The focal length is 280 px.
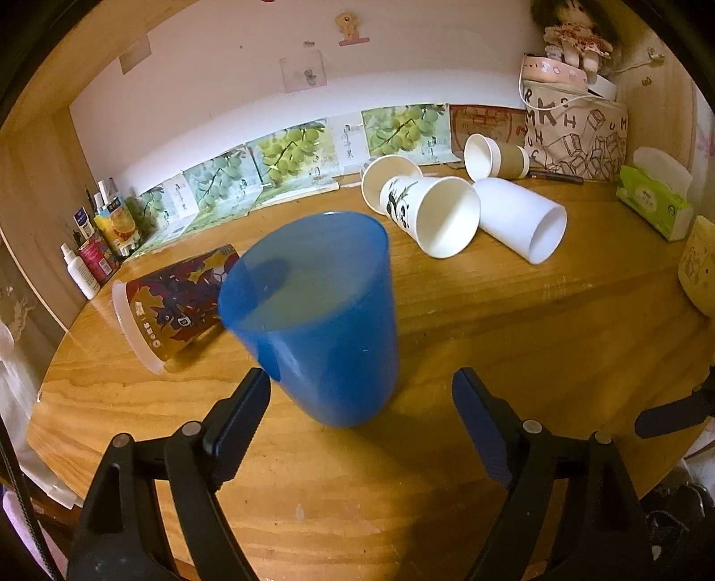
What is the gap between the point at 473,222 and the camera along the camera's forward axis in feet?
0.763

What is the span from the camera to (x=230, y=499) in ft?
0.392

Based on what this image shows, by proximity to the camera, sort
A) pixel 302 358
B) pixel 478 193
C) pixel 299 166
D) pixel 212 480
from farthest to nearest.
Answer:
pixel 299 166 > pixel 478 193 > pixel 302 358 > pixel 212 480

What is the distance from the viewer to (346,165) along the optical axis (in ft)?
1.516

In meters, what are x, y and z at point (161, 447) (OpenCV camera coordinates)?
(-0.064, 0.048, 0.062)

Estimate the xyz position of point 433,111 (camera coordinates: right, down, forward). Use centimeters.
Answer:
(13.0, -32.6, 38.5)

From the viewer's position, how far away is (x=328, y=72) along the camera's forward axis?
337 mm

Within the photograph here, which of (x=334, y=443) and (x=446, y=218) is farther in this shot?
(x=446, y=218)

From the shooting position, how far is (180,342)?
186 millimetres

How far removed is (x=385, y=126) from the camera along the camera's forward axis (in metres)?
0.411

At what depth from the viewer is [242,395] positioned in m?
0.087

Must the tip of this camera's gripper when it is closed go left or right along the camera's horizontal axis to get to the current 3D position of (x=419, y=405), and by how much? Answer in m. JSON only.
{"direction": "right", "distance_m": 0.036}

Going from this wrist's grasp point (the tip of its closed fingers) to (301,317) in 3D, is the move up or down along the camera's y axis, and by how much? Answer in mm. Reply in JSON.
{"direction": "up", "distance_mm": 29}

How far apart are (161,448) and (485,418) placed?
10.8cm

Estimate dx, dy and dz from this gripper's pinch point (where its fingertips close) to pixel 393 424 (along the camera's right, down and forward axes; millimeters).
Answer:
(20, 37, 14)

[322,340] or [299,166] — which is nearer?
[322,340]

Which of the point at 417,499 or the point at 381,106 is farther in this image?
the point at 381,106

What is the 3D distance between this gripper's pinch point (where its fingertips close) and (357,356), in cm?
3.7

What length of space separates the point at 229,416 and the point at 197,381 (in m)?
0.145

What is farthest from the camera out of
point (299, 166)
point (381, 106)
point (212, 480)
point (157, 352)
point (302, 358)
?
point (299, 166)

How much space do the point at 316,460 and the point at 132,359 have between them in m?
0.239

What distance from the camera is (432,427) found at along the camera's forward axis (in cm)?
13.9

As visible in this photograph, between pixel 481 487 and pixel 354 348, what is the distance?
4.14 inches

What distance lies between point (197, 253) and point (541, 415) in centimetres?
43.4

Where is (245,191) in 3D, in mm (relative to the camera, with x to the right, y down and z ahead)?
(-222, -209, 478)

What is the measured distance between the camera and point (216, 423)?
0.073 metres

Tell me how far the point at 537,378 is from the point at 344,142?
1.499 ft
